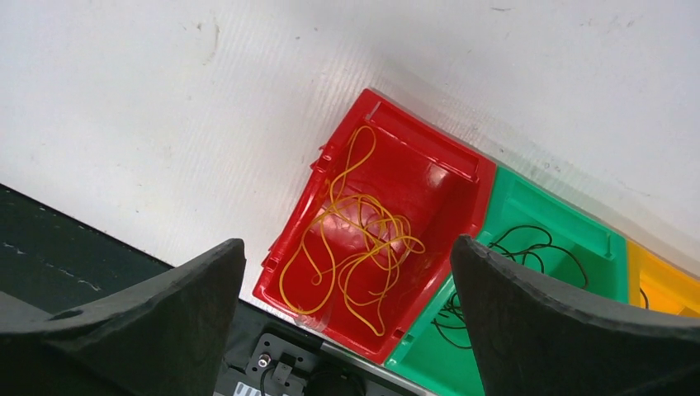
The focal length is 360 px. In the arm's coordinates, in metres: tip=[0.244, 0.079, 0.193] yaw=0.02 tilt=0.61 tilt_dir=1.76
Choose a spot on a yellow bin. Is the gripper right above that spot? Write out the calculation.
Yellow bin: pixel (669, 288)
Spot straight below the gripper: (372, 167)
Gap right in the image ≈ 0.236 m
Gap up in the image ≈ -0.083 m
Image right, in the arm's axes = (cos(yaw), sin(yaw)) = (cos(0.02), sin(0.02)) = (1.000, 0.020)
Image up, in the arm's axes = (-sin(yaw), cos(yaw)) = (-0.020, 1.000)
Move = gap right × image right + gap up × image up = 0.236 × (1.000, 0.020) + (-0.083) × (-0.020, 1.000) = (0.238, -0.078) m
Goal = tip + move = (0.244, 0.079) + (0.238, -0.078) = (0.482, 0.001) m
Distance to move = √(0.238² + (-0.078)²) = 0.250 m
Lined up (within 0.02 m)? 0.250 ≥ 0.02, so no
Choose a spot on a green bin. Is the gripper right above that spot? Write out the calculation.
Green bin: pixel (436, 365)
Spot straight below the gripper: (372, 167)
Gap right in the image ≈ 0.059 m
Gap up in the image ≈ -0.152 m
Image right, in the arm's axes = (cos(yaw), sin(yaw)) = (cos(0.02), sin(0.02)) = (1.000, 0.020)
Image up, in the arm's axes = (-sin(yaw), cos(yaw)) = (-0.020, 1.000)
Move = gap right × image right + gap up × image up = 0.059 × (1.000, 0.020) + (-0.152) × (-0.020, 1.000) = (0.062, -0.151) m
Goal = tip + move = (0.244, 0.079) + (0.062, -0.151) = (0.306, -0.072) m
Distance to move = √(0.062² + (-0.151)²) = 0.163 m
Lined up (within 0.02 m)? 0.163 ≥ 0.02, so no
